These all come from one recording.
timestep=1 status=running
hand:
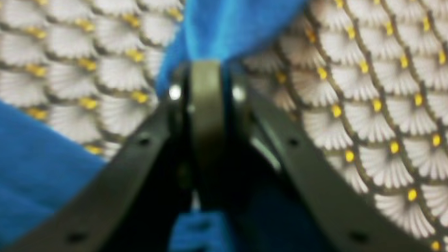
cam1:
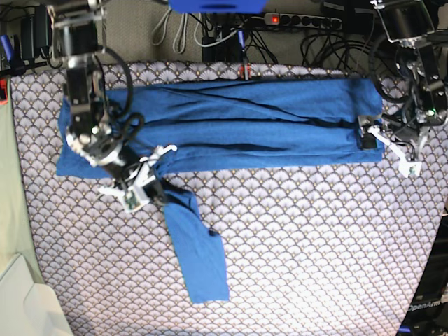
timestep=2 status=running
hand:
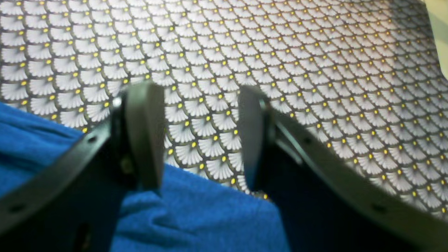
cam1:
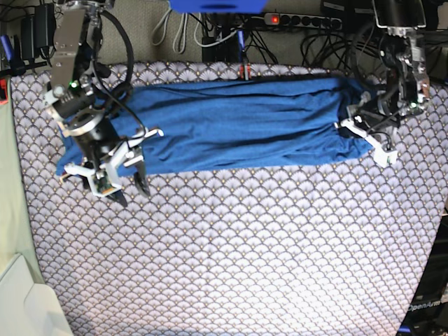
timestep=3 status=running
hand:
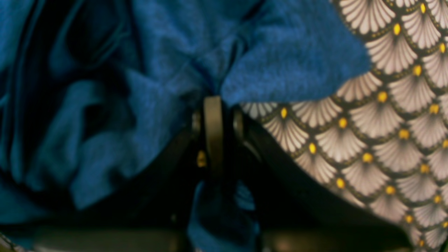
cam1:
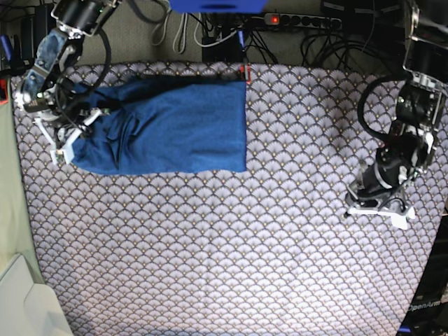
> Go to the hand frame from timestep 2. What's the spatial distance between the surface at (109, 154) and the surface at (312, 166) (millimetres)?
About 63mm.
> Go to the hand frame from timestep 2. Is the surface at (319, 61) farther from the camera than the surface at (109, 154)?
Yes
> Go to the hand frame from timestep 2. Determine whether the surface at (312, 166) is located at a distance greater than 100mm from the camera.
No
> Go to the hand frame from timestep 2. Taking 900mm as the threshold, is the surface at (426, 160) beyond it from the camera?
No
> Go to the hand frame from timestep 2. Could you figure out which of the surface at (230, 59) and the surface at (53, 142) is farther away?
That's the surface at (230, 59).
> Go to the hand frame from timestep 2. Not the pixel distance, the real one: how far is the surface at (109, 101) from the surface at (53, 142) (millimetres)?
The distance is about 73mm.
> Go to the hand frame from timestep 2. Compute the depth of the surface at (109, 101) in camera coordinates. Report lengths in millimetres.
I'd estimate 284mm.
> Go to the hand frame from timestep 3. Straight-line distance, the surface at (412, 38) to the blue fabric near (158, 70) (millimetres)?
147mm or so.
